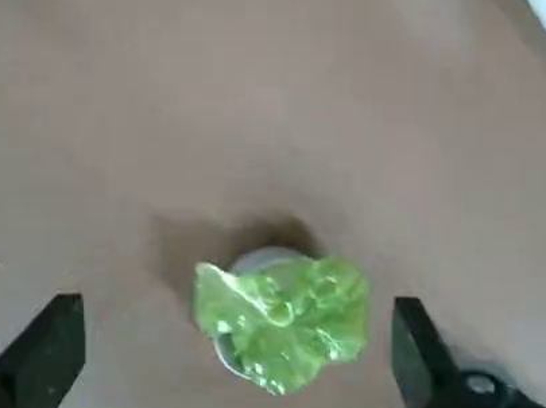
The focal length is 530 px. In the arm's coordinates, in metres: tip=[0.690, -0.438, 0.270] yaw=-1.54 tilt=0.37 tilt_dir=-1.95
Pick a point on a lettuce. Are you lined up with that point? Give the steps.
Lettuce: pixel (281, 322)
Going straight down, the gripper lands at: (145, 113)
Error right in the picture ≈ 0.085 m
Error up in the picture ≈ -0.163 m
Picture right, in the arm's axes = (cos(yaw), sin(yaw)) = (cos(-1.54), sin(-1.54)) = (0.031, -1.000)
Picture up, in the arm's axes = (-sin(yaw), cos(yaw)) = (1.000, 0.031)
Move = error right * picture right + error up * picture up = 0.085 * (0.031, -1.000) + (-0.163) * (1.000, 0.031) = (-0.160, -0.090) m
Target = tip + move = (0.690, -0.438) + (-0.160, -0.090) = (0.530, -0.528) m
Distance to move = sqrt((-0.160)^2 + (-0.090)^2) = 0.184 m
Lined up (within 0.02 m)? 0.184 >= 0.02, so no
